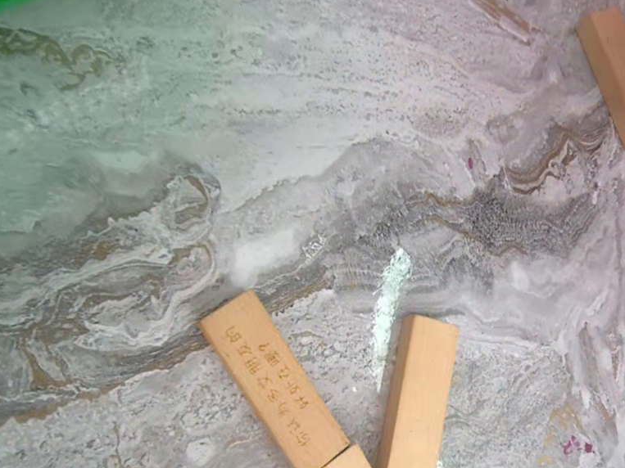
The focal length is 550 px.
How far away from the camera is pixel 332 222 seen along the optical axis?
0.26 meters

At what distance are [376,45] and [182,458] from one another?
20.2 cm

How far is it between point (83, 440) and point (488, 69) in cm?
25.5

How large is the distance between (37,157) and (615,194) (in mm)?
290

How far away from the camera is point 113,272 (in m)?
0.24

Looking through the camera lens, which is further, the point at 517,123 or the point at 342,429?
the point at 517,123

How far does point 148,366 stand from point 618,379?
246 mm

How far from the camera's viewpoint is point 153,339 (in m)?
0.24

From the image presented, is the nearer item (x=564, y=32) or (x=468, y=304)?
(x=468, y=304)

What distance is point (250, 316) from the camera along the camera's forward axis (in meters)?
0.23

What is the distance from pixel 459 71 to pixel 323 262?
0.411ft

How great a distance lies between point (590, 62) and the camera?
32.0 cm

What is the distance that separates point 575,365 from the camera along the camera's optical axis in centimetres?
27.9

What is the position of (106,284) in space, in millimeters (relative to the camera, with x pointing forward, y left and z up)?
(237, 78, -21)

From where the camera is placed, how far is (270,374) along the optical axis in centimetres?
22.9

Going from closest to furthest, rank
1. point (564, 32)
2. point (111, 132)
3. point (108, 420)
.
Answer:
point (108, 420)
point (111, 132)
point (564, 32)

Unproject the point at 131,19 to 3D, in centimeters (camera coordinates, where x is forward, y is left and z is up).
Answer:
(26.3, 7.1, 8.0)

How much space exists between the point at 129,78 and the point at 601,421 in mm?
280

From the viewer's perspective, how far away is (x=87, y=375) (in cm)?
22.8

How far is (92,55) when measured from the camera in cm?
25.6

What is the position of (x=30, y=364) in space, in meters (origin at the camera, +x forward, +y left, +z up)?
(0.225, 0.102, -0.048)

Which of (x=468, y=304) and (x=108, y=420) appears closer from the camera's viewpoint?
(x=108, y=420)

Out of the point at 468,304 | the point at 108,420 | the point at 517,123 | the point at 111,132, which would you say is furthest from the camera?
the point at 517,123
